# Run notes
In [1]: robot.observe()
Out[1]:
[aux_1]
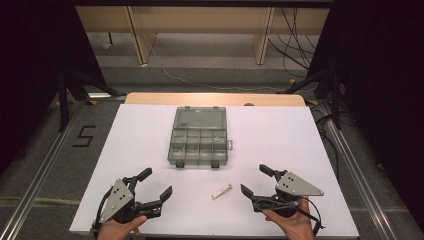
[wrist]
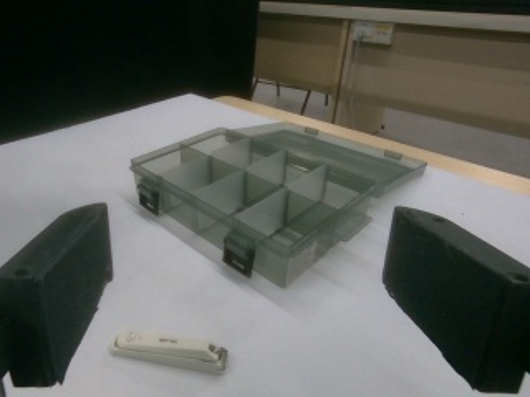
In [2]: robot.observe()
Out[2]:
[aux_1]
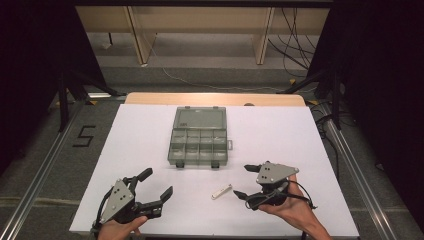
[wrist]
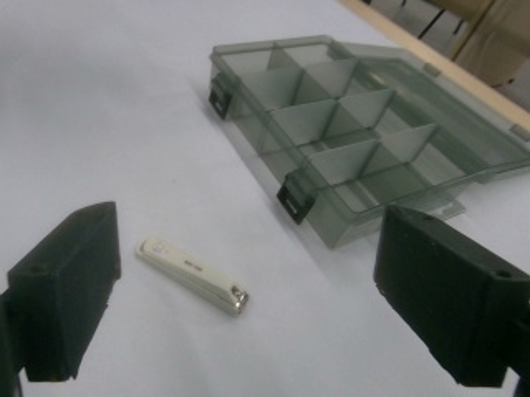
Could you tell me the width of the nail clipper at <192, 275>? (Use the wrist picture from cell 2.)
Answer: 1.5 cm.
